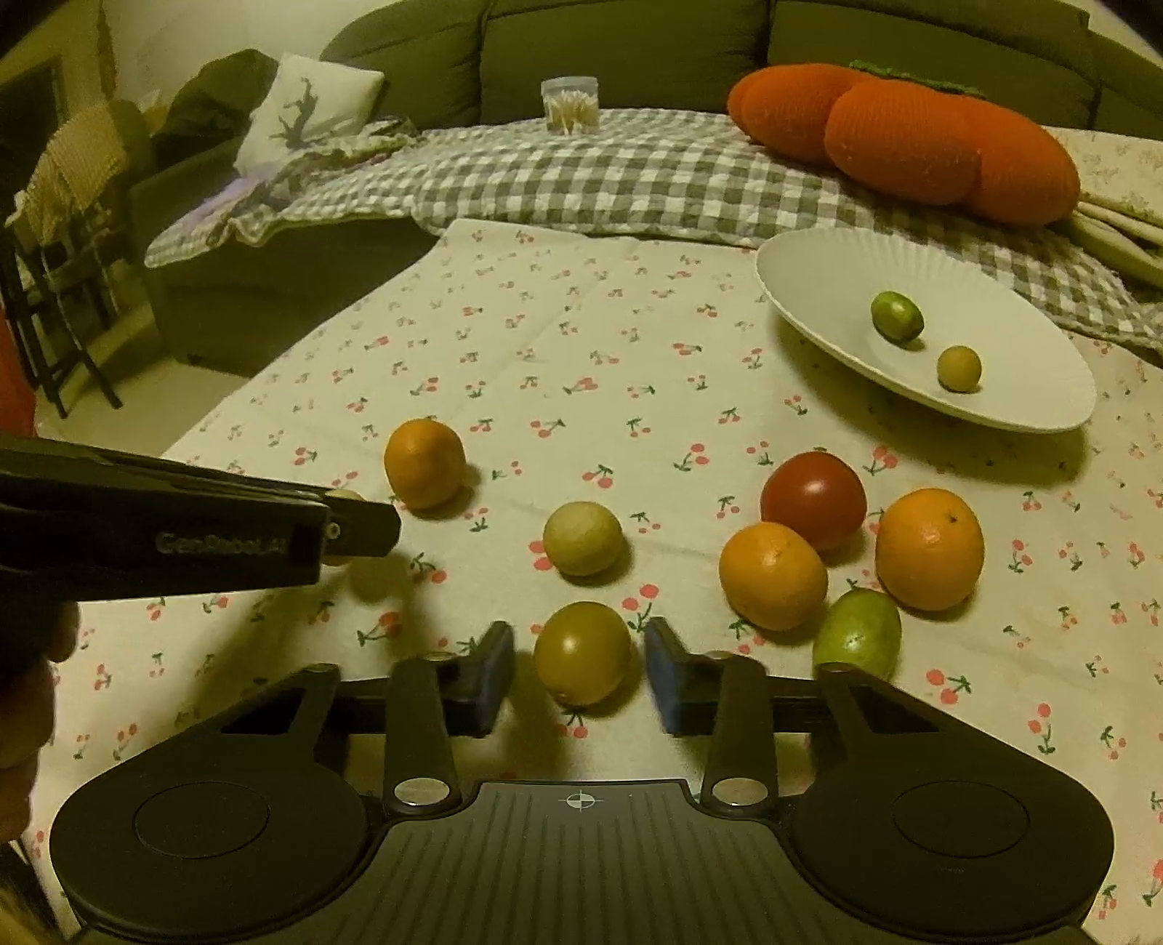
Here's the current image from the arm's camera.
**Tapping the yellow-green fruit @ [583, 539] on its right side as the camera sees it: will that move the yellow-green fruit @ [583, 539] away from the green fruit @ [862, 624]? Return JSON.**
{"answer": "yes"}

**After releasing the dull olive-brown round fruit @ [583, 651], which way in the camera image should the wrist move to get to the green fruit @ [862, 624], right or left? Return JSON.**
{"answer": "right"}

